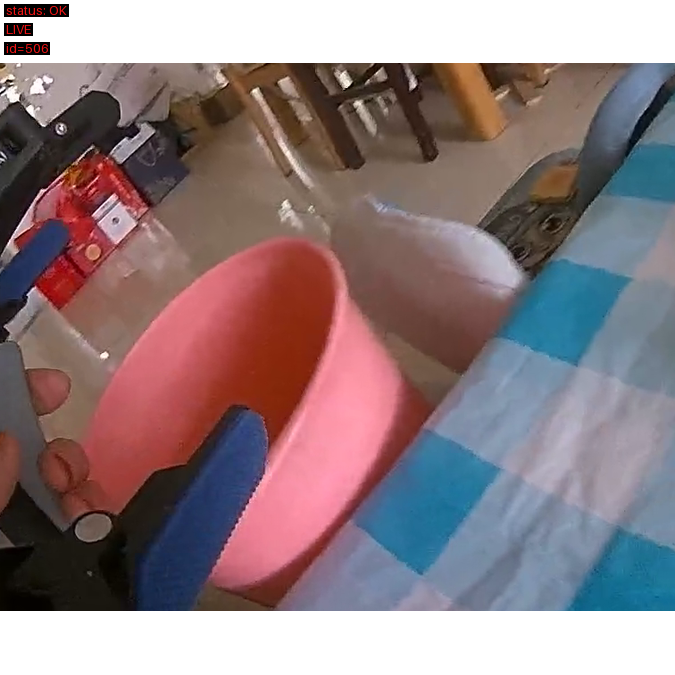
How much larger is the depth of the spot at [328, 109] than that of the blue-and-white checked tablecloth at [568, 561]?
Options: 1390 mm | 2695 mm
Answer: 1390 mm
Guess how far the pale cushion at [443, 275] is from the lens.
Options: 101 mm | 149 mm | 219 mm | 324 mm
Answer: 324 mm
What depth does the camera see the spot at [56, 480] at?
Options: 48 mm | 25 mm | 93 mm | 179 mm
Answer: 179 mm
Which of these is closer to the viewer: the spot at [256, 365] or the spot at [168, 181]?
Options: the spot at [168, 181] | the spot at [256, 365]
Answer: the spot at [256, 365]
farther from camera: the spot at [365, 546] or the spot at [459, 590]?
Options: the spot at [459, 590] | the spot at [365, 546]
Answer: the spot at [365, 546]
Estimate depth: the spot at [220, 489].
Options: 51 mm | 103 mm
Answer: 103 mm
